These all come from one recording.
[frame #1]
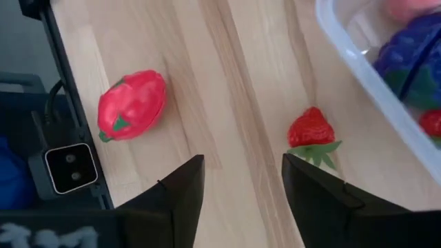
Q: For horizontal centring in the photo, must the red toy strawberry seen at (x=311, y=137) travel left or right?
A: left
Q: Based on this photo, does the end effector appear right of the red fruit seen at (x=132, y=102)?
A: yep
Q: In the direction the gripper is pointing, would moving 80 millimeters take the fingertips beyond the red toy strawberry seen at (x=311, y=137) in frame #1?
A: yep
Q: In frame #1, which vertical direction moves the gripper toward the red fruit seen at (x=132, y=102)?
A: up
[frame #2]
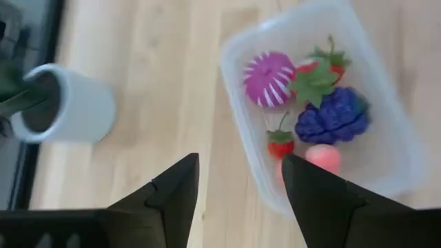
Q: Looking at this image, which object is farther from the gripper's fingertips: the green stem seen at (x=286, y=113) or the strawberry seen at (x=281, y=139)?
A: green stem
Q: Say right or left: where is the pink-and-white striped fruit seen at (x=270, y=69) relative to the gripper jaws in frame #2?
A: right
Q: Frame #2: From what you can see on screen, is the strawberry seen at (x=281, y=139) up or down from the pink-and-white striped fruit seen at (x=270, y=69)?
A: down
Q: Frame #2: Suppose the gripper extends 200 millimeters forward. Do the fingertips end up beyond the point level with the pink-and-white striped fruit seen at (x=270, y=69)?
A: yep
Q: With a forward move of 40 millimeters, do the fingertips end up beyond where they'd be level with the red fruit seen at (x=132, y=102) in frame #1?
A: nope
